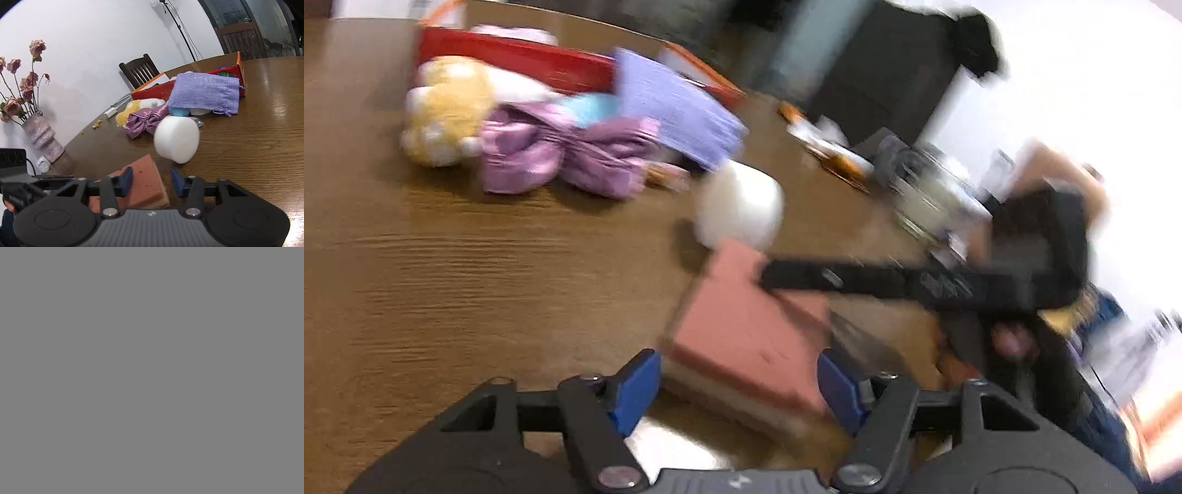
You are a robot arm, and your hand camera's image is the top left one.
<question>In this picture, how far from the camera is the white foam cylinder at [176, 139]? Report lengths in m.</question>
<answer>roughly 0.157 m</answer>
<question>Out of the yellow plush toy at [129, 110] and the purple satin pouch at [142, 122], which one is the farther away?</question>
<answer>the yellow plush toy</answer>
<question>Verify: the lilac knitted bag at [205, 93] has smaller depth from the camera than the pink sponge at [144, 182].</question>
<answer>no</answer>
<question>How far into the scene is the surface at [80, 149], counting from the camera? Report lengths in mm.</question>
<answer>roughly 462 mm</answer>
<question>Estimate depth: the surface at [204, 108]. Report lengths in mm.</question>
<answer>roughly 236 mm</answer>
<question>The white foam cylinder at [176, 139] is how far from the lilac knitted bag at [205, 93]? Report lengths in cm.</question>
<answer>roughly 12.9 cm</answer>
